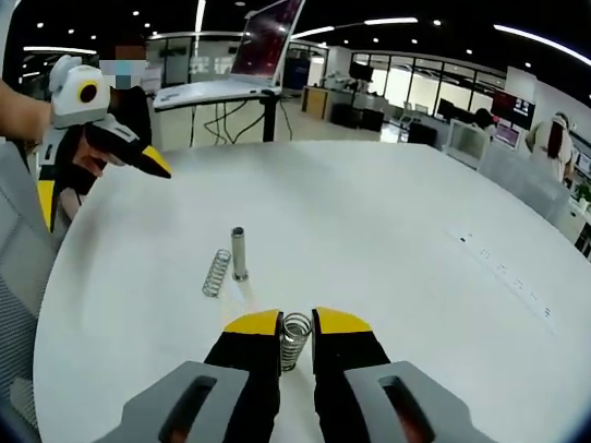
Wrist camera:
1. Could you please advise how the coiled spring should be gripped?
Gently, without crushing its coils
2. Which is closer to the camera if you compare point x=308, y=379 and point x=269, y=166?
Point x=308, y=379.
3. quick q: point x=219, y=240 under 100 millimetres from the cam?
No.
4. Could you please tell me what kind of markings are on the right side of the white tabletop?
Small dark dots or marks
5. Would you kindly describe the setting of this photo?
It is an open indoor office or lab space with ceiling strip lights.
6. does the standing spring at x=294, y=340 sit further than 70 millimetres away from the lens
Yes.
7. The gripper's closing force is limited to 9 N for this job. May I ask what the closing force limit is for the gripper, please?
The gripper's closing force limit is 9 N.
